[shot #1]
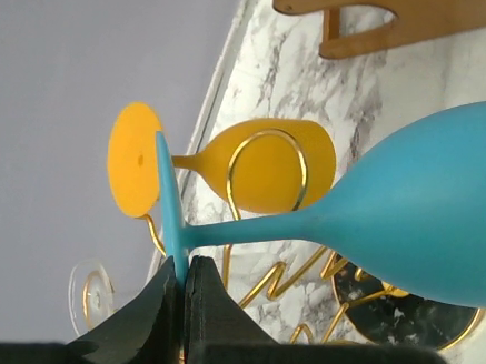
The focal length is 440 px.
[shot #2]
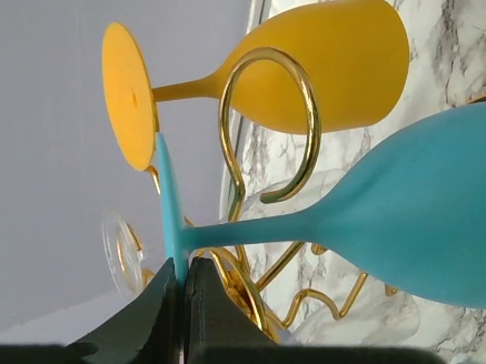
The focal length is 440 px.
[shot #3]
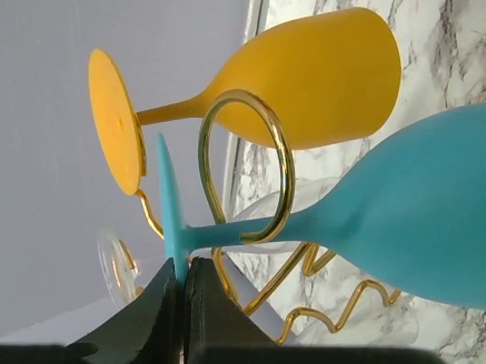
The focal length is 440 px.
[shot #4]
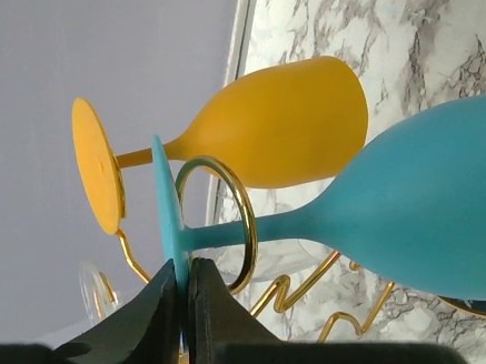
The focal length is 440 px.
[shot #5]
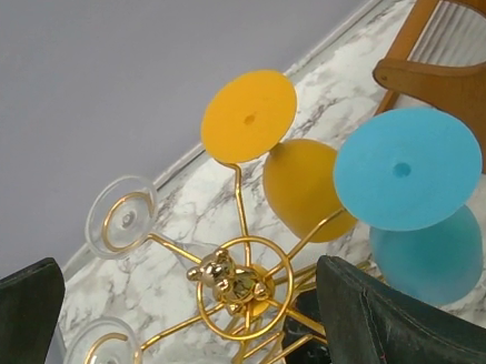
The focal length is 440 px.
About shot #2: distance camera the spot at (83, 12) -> From the lens, the spot at (83, 12) is about 0.493m away.
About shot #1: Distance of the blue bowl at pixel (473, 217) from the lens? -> The distance from the camera to the blue bowl at pixel (473, 217) is 0.137m.
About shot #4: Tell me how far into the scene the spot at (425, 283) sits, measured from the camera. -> The spot at (425, 283) is at a depth of 0.155m.
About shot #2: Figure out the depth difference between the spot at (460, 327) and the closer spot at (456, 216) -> The camera's distance to the spot at (460, 327) is greater than its distance to the spot at (456, 216) by 0.302m.
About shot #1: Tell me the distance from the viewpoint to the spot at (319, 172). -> The spot at (319, 172) sits 0.360m from the camera.
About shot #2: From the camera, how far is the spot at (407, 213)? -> The range from the camera to the spot at (407, 213) is 0.142m.
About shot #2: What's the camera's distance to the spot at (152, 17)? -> The image puts the spot at (152, 17) at a depth of 0.545m.
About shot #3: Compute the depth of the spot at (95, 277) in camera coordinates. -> The camera depth at the spot at (95, 277) is 0.708m.
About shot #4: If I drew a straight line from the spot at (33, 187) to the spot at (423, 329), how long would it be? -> The direct distance between the spot at (33, 187) and the spot at (423, 329) works out to 0.498m.
